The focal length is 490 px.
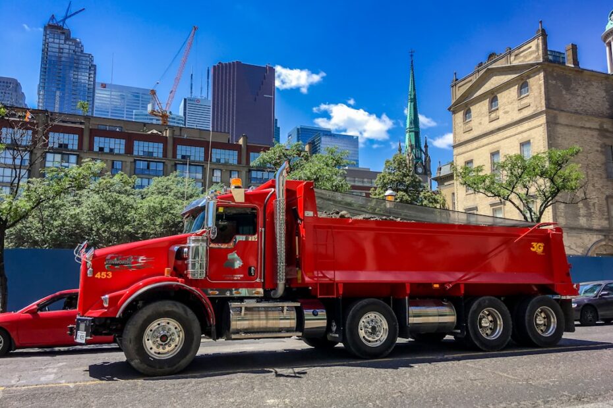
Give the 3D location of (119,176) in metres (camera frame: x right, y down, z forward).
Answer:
(-7.03, -1.03, 18.36)

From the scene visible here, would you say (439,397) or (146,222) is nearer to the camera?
(439,397)

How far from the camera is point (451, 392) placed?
6.20 meters

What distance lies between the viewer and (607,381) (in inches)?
269

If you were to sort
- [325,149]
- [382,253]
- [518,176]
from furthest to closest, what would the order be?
[325,149] → [518,176] → [382,253]

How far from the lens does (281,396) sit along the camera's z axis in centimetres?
600

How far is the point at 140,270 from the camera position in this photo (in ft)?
25.9

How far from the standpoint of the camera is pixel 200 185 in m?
77.2

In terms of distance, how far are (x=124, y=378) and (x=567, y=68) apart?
39166 millimetres

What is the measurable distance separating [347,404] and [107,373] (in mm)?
4036

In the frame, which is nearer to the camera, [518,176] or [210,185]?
[518,176]

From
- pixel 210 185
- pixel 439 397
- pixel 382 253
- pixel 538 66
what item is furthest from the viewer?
pixel 210 185

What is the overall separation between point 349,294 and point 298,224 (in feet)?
5.29

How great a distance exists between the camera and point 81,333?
7316 millimetres

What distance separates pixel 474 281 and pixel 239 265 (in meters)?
4.73

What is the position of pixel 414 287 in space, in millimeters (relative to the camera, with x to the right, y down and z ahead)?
(2105, 1641, 9531)

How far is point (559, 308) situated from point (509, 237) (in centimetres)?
192

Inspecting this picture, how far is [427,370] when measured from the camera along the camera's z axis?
7.60 meters

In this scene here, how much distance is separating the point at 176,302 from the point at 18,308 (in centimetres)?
1258

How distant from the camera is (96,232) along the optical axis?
113ft

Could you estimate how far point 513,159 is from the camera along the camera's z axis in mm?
25922

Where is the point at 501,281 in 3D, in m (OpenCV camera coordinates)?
(3.99, 1.60, 10.01)

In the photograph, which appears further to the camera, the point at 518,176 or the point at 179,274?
the point at 518,176
